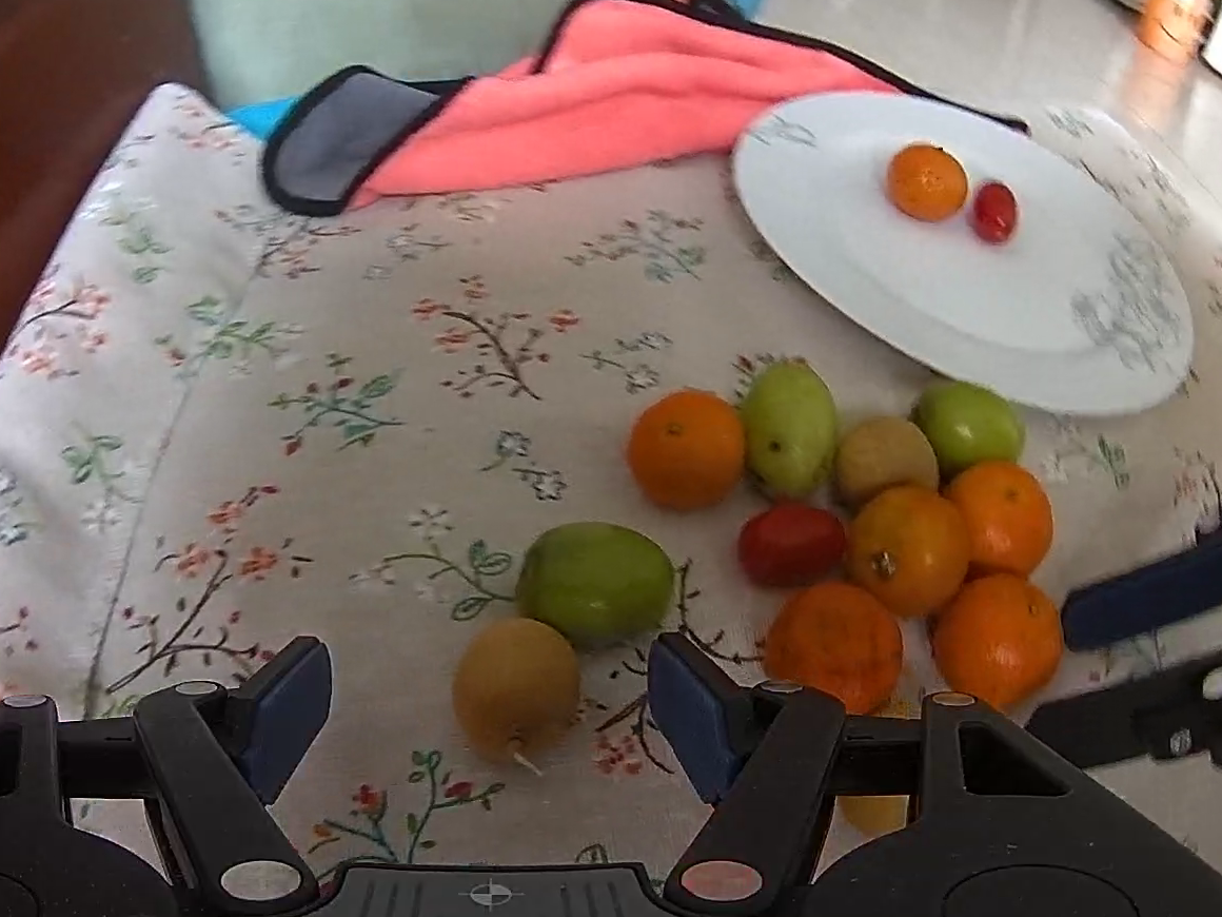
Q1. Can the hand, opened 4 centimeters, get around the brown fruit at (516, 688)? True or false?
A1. true

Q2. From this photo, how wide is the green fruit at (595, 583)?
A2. 3.4 centimeters

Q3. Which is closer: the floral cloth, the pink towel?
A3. the floral cloth

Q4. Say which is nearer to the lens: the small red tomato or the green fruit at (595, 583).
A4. the green fruit

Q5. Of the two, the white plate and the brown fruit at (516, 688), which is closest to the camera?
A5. the brown fruit

